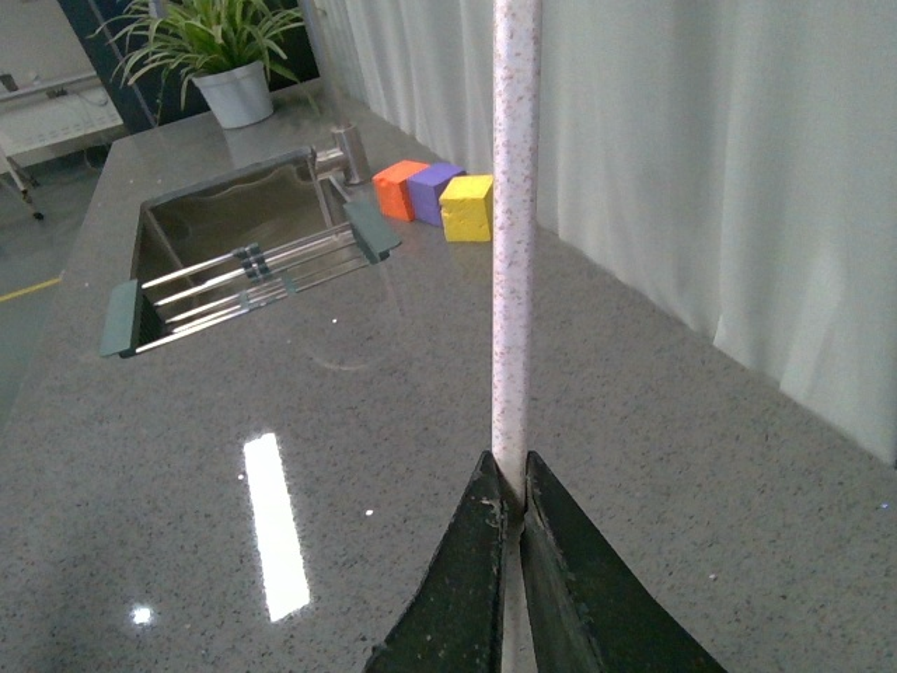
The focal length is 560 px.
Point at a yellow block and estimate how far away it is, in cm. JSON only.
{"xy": [466, 202], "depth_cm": 68.4}
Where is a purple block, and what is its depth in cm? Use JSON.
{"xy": [428, 182], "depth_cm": 74.1}
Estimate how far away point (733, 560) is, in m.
0.329
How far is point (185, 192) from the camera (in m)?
1.129
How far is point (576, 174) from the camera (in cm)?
59.2
